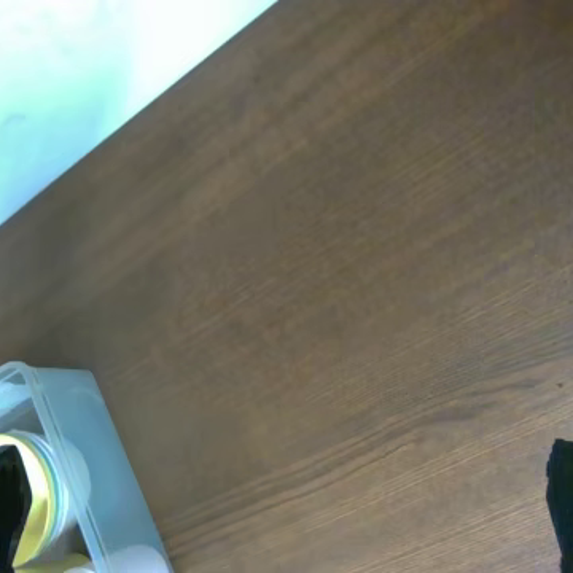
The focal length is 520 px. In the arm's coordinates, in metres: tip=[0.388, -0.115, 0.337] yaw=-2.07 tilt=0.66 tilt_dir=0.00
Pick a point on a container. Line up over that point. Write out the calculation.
Container: at (37, 400)
Spot straight below the gripper: (428, 384)
Offset right in the picture: about -0.315 m
Offset up in the picture: about -0.017 m
Picture right, in the arm's axes = (cos(yaw), sin(yaw)) = (cos(-2.07), sin(-2.07)) = (-0.479, -0.878)
Picture up, in the arm's axes = (-sin(yaw), cos(yaw)) = (0.878, -0.479)
Move = offset right * picture right + offset up * picture up = -0.315 * (-0.479, -0.878) + (-0.017) * (0.878, -0.479) = (0.136, 0.285) m
Goal = tip + move = (0.388, -0.115) + (0.136, 0.285) = (0.524, 0.170) m
Length of the move = sqrt(0.136^2 + 0.285^2) = 0.316 m
Already lined up (within 0.02 m)? 0.316 >= 0.02, so no
